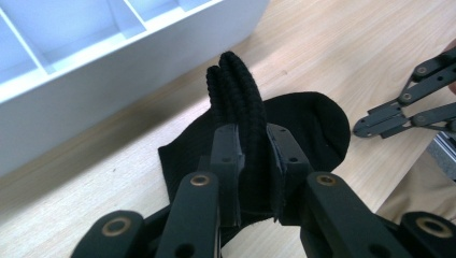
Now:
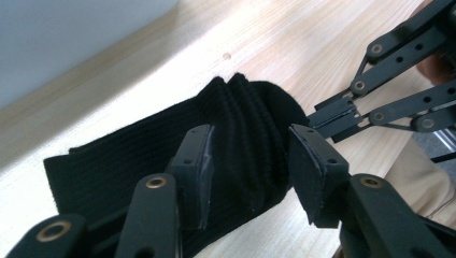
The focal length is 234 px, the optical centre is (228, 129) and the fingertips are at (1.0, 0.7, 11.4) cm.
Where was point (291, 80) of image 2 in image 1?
[334, 91]
